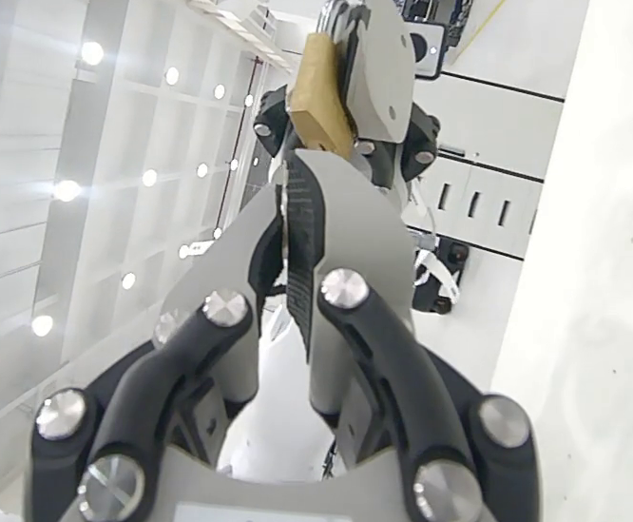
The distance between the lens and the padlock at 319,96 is 139 millimeters.
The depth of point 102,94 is 3820 millimeters.
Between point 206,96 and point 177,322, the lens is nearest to point 177,322.
